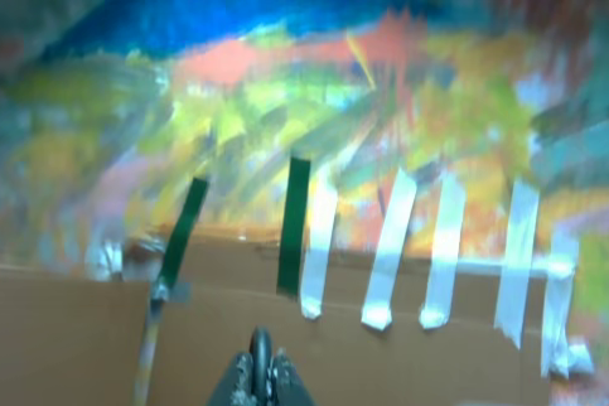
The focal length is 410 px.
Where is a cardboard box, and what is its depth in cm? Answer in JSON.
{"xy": [390, 378], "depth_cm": 82.6}
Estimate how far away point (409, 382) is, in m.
0.817
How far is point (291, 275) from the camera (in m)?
0.855
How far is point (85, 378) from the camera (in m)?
0.732
